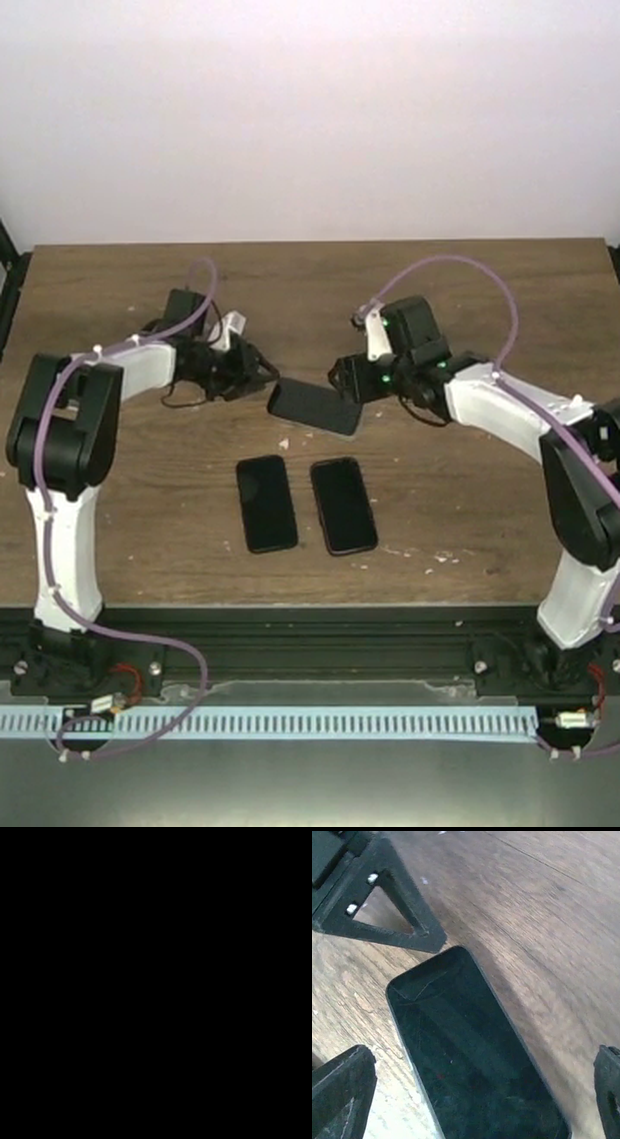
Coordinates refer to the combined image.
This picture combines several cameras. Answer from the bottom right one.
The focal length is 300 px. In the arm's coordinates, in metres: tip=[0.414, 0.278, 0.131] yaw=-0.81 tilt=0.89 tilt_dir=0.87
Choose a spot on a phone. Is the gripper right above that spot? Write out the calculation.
Phone: at (467, 1056)
Spot straight below the gripper: (506, 1080)
Gap right in the picture ≈ -0.025 m
Gap up in the picture ≈ 0.014 m
Picture right, in the arm's axes = (cos(yaw), sin(yaw)) = (cos(-0.81), sin(-0.81)) = (0.689, -0.724)
Picture up, in the arm's axes = (-sin(yaw), cos(yaw)) = (0.724, 0.689)
Move = gap right * picture right + gap up * picture up = -0.025 * (0.689, -0.724) + 0.014 * (0.724, 0.689) = (-0.007, 0.028) m
Target = tip + move = (0.414, 0.278) + (-0.007, 0.028) = (0.407, 0.306) m
Length of the move = sqrt((-0.007)^2 + 0.028^2) = 0.029 m
Lined up (within 0.02 m)? 0.029 >= 0.02, so no
